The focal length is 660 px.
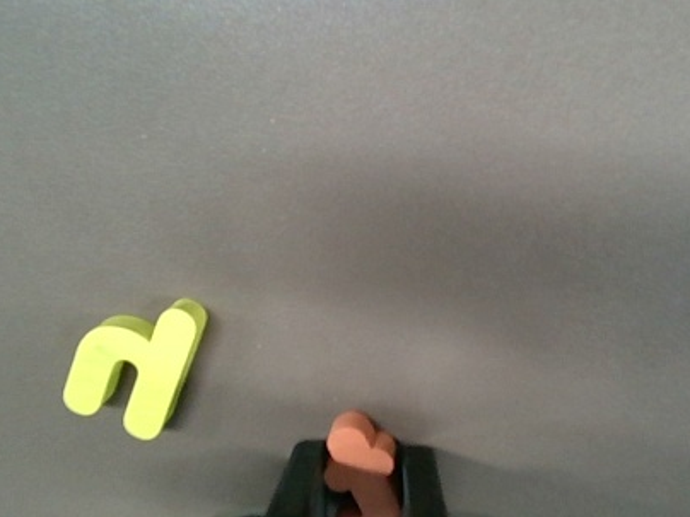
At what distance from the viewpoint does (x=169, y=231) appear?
0.489 feet

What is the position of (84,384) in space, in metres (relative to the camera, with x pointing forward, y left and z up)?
(0.152, 0.057, -0.028)

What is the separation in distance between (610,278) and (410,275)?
0.044 meters

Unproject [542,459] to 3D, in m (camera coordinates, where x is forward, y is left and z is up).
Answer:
(0.152, -0.046, -0.047)

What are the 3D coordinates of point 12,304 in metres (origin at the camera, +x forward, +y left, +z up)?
(0.159, 0.076, -0.011)

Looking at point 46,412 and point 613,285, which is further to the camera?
point 46,412

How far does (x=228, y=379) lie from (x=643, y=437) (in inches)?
3.83

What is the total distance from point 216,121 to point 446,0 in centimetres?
5.4

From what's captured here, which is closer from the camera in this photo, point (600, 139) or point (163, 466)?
point (600, 139)

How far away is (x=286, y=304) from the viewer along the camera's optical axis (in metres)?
0.150

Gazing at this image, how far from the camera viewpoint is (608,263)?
13.8 cm

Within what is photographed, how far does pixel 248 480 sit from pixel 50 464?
0.049 metres

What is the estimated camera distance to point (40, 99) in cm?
14.5

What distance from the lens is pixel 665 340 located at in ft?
0.462

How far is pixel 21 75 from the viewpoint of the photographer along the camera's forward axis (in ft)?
0.474

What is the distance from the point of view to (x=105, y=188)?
0.149 meters

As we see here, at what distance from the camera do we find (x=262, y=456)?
0.529 ft

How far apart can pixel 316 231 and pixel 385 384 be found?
0.039m

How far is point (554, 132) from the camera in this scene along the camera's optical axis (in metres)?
0.133

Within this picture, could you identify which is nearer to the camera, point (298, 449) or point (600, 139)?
point (600, 139)

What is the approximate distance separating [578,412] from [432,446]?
3.5 cm
